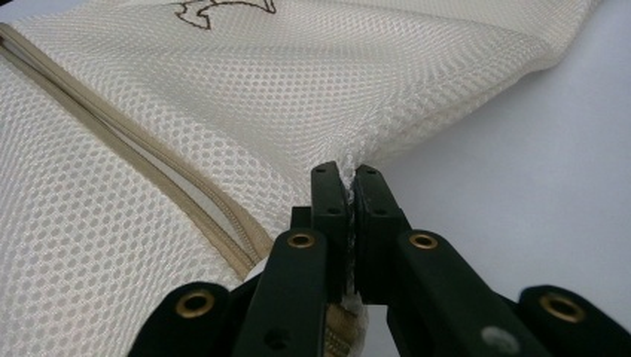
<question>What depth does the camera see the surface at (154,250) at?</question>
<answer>112mm</answer>
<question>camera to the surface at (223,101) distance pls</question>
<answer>171mm</answer>
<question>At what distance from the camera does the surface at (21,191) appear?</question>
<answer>140mm</answer>
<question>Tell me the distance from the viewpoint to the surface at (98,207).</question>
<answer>125mm</answer>
